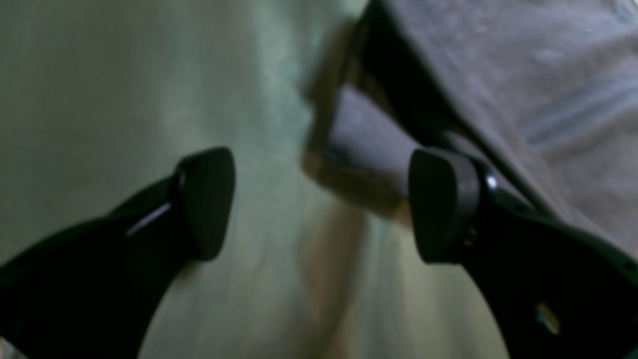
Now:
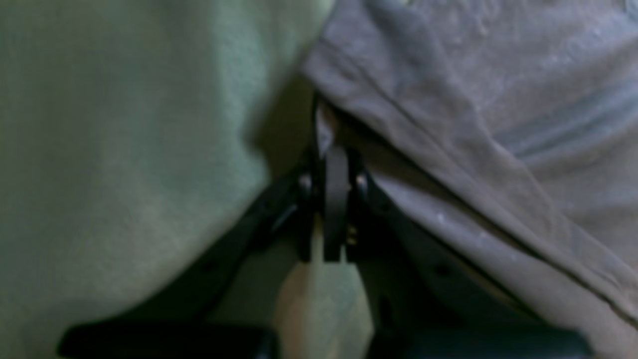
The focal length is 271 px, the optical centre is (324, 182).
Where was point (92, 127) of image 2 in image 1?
[153, 93]
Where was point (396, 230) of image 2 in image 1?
moved
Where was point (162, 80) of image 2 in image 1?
[212, 56]
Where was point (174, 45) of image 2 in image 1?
[223, 28]
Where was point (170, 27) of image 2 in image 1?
[220, 13]
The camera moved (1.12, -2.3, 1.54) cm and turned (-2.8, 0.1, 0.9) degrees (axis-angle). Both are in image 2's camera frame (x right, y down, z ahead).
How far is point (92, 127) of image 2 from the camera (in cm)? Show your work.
In image 1: (153, 93)
Lens distortion: small
With the camera's turn undone = (153, 93) rotated by (2.8, -0.1, -0.9) degrees = (148, 81)
Parallax in x = 148 − 92 = 56 px
Pixels from centre = 148 − 324 = -176 px
Depth = (focal length × move right − pixels from centre × move ahead) / parallax = (271 × 1.12 − (-176) × 1.54) / 56 = (303.52 − (-271.04)) / 56 = 574.56 / 56 = 10.3 cm
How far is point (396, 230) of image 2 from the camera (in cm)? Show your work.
In image 1: it moved, so can't triangulate
Estimated depth ≈ 7.4 cm
